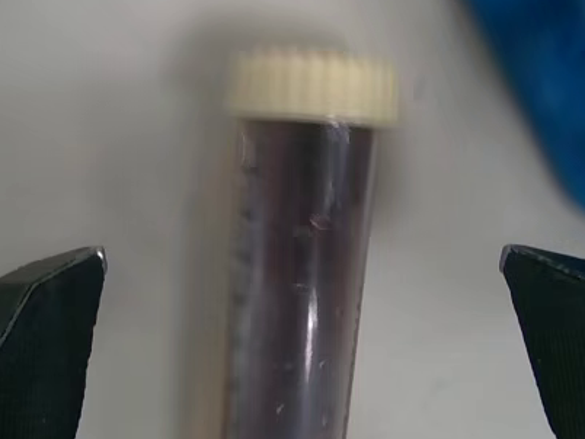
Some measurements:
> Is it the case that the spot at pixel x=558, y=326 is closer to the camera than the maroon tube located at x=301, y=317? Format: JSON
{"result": true}
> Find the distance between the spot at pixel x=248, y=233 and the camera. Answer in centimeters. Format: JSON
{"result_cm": 11.2}
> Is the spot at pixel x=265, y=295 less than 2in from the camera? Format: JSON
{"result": false}
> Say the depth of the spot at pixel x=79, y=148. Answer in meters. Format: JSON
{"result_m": 0.118}
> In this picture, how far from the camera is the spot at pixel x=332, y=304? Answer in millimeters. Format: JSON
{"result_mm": 110}
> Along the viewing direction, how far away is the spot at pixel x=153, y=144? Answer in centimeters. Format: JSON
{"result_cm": 11.9}
